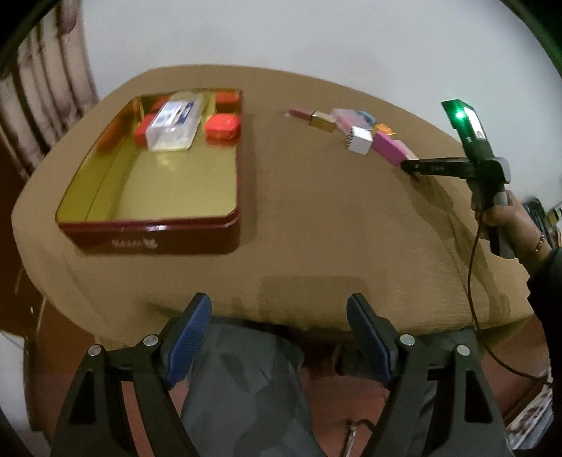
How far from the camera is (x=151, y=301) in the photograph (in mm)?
147

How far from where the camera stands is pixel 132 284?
148 millimetres

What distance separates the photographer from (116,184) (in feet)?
0.647

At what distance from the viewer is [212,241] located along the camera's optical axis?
0.159 m

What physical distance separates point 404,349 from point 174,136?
28.6cm

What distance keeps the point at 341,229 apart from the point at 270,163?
108 millimetres

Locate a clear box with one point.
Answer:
[176, 123]

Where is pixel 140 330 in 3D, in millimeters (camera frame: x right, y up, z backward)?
(-112, -78, -136)

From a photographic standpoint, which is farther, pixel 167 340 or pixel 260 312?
pixel 260 312

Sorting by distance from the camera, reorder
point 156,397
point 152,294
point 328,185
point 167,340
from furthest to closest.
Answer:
1. point 328,185
2. point 152,294
3. point 167,340
4. point 156,397

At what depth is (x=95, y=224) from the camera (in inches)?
4.90

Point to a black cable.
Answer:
(469, 281)

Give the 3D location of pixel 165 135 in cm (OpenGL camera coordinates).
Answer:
(-14.0, 12.2, -21.8)

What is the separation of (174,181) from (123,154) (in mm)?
108

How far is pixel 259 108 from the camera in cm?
30.9

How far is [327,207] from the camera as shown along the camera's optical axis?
21.4 centimetres

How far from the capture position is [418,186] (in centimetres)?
27.0

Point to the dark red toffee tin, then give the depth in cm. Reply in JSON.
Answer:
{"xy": [151, 232], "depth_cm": 14.0}

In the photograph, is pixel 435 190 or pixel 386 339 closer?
pixel 386 339

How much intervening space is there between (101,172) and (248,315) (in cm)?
23.9
